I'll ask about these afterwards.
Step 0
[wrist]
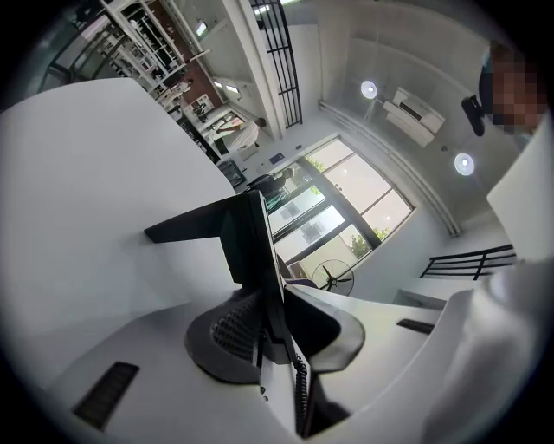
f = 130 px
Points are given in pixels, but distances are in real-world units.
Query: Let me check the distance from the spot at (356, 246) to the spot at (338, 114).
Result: around 434 cm
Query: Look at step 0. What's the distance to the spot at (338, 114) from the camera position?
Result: around 348 cm
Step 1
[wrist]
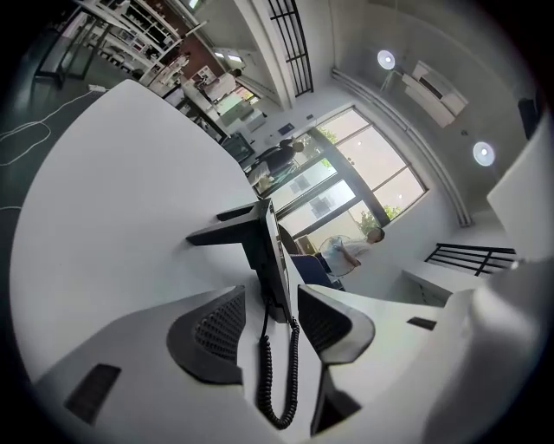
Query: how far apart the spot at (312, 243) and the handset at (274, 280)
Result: around 296 cm
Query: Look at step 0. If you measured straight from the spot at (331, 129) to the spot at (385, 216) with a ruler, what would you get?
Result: around 333 cm
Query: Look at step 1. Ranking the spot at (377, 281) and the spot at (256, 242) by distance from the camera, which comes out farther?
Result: the spot at (377, 281)
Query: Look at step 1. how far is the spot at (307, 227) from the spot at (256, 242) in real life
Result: around 327 cm
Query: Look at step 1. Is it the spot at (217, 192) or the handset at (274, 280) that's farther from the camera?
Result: the spot at (217, 192)
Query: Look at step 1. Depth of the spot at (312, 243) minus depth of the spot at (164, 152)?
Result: around 278 cm
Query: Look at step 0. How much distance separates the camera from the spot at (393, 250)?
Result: around 247 cm
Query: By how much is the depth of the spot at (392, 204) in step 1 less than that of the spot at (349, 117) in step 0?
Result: 57 cm
